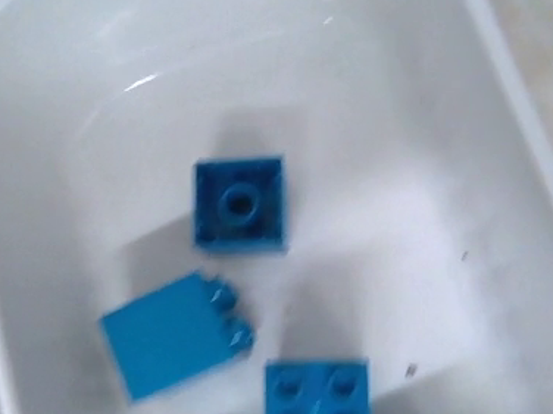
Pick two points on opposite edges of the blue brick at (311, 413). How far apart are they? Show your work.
True span ≈ 3.1 cm
Endpoints: (265, 413), (368, 413)
Span in pixels = 368 - 265 = 103 px
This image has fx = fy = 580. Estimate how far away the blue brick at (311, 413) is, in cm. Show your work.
Distance from the camera = focal length · true span / span in pixels = 580 · 3.1 / 103 = 17.5 cm
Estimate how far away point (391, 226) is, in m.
0.216
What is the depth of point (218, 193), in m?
0.204
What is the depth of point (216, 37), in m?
0.224
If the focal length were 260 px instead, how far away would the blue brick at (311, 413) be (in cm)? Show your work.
Distance from the camera = focal length · true span / span in pixels = 260 · 3.1 / 103 = 7.8 cm
